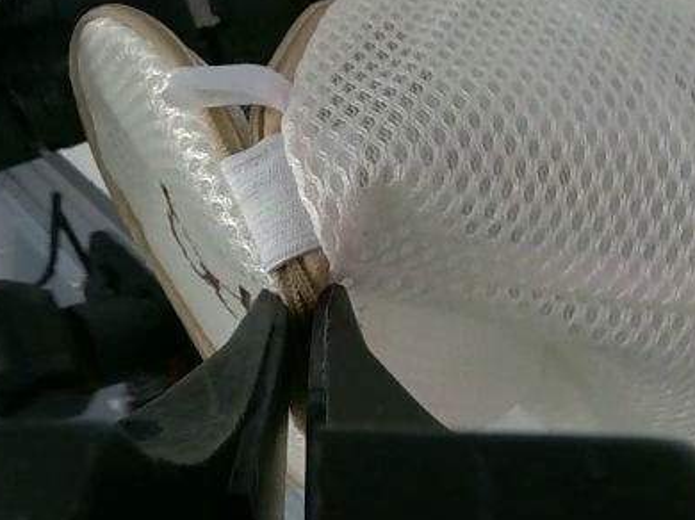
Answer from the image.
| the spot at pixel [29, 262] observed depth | 26.3 inches |
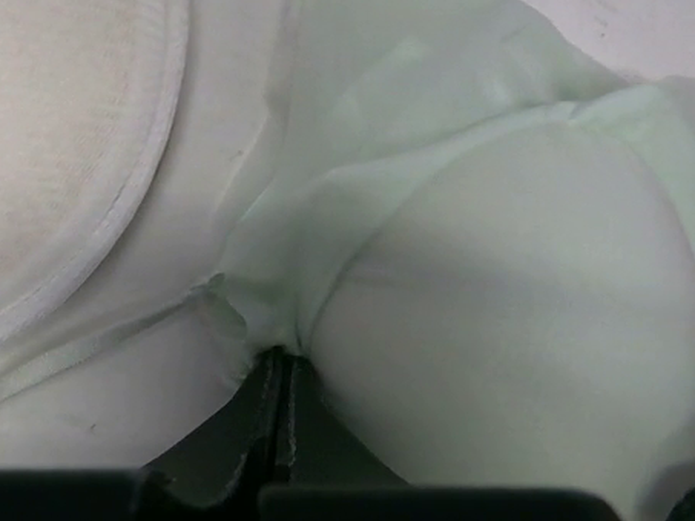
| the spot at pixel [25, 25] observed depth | 4.5 inches |
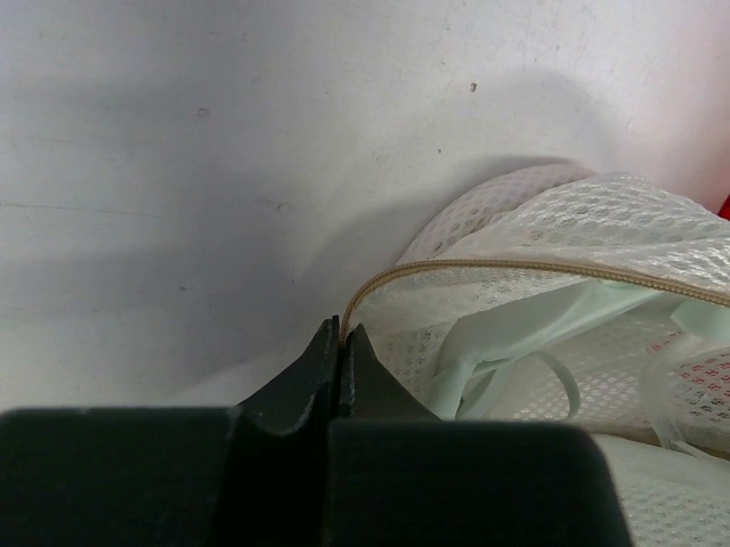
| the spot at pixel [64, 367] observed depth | 4.6 inches |
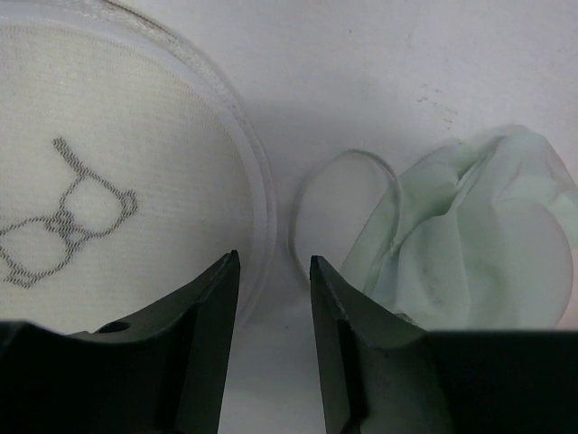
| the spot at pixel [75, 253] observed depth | 5.4 inches |
